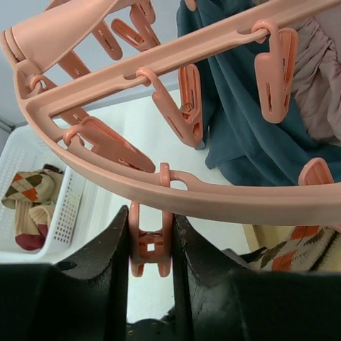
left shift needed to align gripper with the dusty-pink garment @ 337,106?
no
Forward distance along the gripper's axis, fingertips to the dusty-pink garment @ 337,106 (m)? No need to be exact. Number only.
0.21
